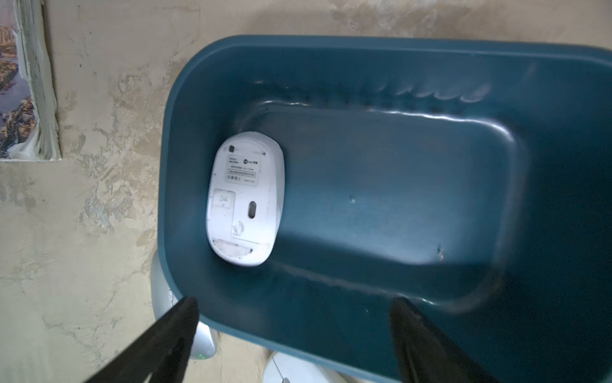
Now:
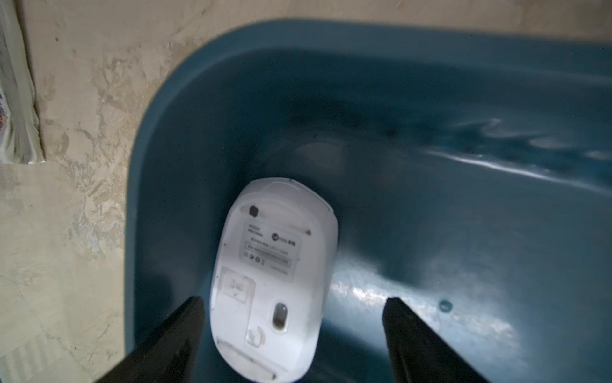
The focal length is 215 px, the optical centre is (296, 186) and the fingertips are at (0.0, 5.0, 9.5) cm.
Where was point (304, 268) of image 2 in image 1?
[264, 175]
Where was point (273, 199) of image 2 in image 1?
[242, 139]
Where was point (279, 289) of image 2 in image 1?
[250, 193]
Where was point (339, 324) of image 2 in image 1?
[294, 230]
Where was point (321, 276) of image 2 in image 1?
[274, 178]
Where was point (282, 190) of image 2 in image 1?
[247, 135]
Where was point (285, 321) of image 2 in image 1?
[255, 212]
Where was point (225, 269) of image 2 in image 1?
[216, 190]
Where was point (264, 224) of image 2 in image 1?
[238, 155]
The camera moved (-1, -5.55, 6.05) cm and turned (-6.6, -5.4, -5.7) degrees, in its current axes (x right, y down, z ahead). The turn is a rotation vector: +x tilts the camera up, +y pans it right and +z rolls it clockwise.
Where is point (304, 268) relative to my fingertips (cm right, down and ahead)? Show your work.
In image 1: (264, 175)
Lens distortion: small
Corrected for the turn = (264, 175) rotated by (6.6, 5.4, 5.7) degrees = (287, 148)
Shift in y = 148 - 268 = -120 px
Pixels from centre = 148 - 186 = -38 px
Depth = (focal length * move down - pixels from centre * move ahead) / shift = (215 * (-5.55) - (-38) * 6.05) / (-120) = (-1193.25 - (-229.9)) / (-120) = -963.35 / (-120) = 8.0 cm
Right of the camera: about 0.3 cm
Down from the camera: about 2.9 cm
From the fingertips = (right, down, depth) - fingertips = (0.3, 2.9, 8.0) - (0.0, 5.0, 9.5) = (0.3, -2.1, -1.5) cm
Would the fingertips close on that exact spot? no
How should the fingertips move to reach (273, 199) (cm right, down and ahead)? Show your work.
In image 1: (242, 139)
Lens distortion: small, but non-square pixels can throw off triangulation
Depth by eye: about 9.3 cm
Right of the camera = (x - centre x) * depth / focal length = (273 - 296) * 9.3 / 215 = -1.0 cm
Down from the camera = (y - centre y) * depth / focal length = (199 - 186) * 9.3 / 215 = 0.6 cm
From the fingertips = (right, down, depth) - fingertips = (-1.0, 0.6, 9.3) - (0.0, 5.0, 9.5) = (-1.0, -4.4, -0.2) cm
Would the fingertips close on that exact spot? no
